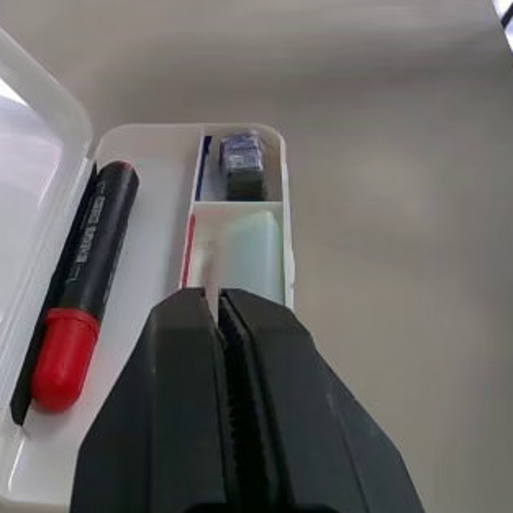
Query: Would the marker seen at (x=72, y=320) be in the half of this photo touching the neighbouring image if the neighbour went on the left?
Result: Yes.
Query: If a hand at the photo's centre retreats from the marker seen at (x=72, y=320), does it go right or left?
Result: Right.
